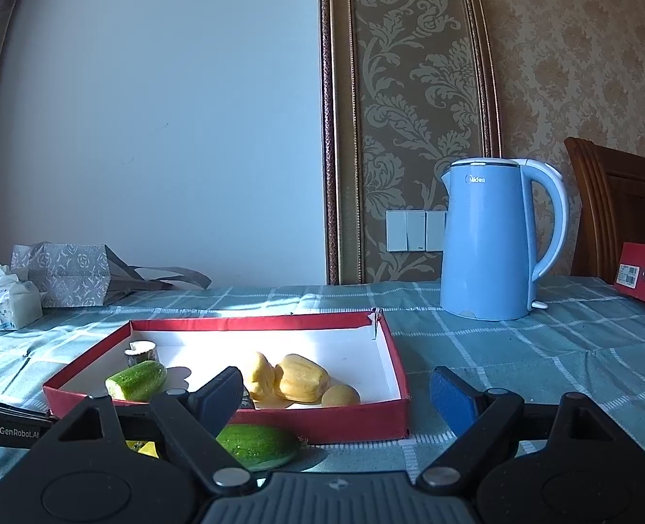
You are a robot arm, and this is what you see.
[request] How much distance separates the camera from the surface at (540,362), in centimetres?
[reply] 31.7
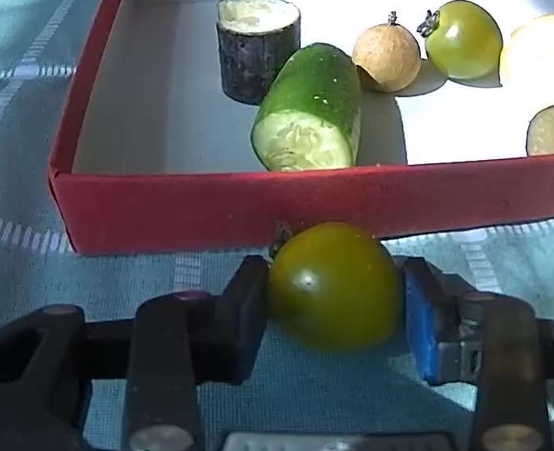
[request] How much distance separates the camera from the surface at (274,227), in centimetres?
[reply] 17.9
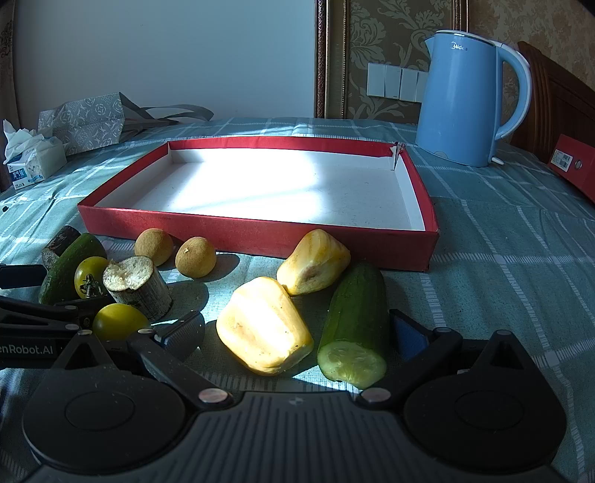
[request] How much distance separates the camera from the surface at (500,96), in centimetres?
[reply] 31.9
